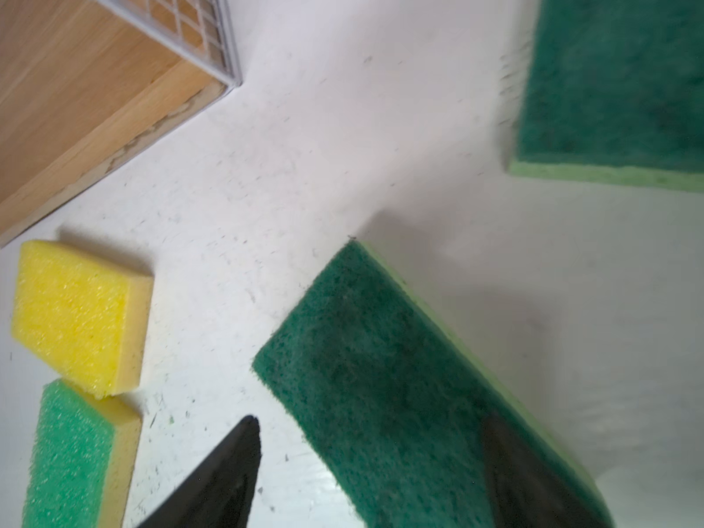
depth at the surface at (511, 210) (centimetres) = 10.7
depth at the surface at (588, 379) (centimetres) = 9.6
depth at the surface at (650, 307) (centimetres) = 8.9
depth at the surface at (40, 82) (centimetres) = 22.6
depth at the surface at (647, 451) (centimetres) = 8.9
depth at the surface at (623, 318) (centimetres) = 9.2
